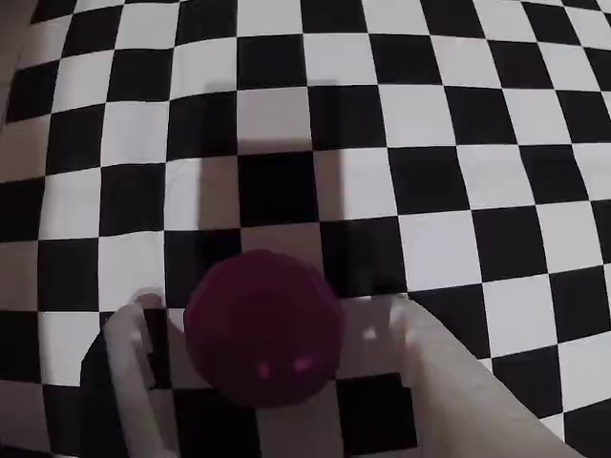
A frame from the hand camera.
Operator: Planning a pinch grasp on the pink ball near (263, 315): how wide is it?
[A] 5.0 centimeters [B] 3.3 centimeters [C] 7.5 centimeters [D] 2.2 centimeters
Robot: [B] 3.3 centimeters
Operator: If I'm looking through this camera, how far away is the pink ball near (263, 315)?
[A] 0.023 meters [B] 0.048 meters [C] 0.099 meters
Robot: [C] 0.099 meters
